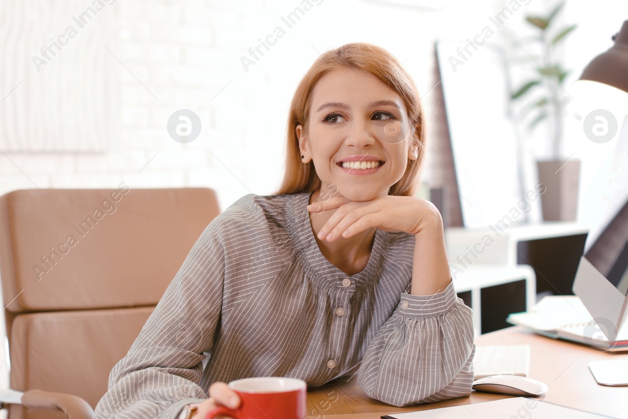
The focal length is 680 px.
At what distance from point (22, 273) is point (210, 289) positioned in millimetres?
570

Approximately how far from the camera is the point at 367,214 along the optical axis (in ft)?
3.52

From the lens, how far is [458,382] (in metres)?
1.04

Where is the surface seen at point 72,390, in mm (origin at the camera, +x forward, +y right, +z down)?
(1436, -522, 391)

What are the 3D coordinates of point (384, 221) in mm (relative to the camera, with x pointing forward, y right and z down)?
(1084, 111, 19)

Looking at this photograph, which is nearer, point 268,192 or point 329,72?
point 329,72

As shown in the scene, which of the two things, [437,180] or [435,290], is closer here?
[435,290]

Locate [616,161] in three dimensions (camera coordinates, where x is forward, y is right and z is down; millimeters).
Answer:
(1513, 661, -105)

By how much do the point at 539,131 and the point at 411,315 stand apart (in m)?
3.56

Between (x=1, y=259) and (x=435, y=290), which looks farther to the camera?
(x=1, y=259)

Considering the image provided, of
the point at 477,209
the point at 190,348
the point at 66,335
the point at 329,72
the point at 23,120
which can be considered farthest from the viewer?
the point at 477,209

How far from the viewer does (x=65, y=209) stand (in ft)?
4.89

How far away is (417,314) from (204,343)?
35 cm

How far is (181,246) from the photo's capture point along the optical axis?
1.60 metres

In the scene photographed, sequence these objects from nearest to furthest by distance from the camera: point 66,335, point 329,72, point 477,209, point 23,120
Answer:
point 329,72
point 66,335
point 23,120
point 477,209

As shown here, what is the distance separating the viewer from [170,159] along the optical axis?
265cm

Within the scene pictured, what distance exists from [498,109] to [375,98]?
2910mm

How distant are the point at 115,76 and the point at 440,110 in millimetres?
1866

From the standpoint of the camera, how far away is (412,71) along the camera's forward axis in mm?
3595

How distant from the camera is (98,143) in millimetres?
2407

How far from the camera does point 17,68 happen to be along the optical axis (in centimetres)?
219

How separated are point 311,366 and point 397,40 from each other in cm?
268

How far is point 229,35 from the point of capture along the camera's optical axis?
9.32ft
